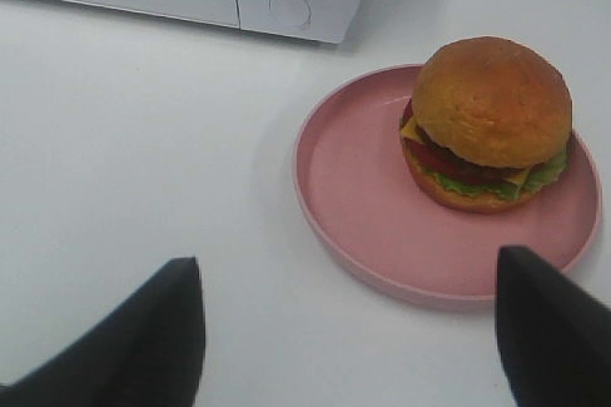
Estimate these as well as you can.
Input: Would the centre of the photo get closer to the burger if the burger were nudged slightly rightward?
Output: no
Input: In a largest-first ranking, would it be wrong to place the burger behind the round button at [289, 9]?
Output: yes
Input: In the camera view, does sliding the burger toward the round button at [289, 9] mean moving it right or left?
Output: left
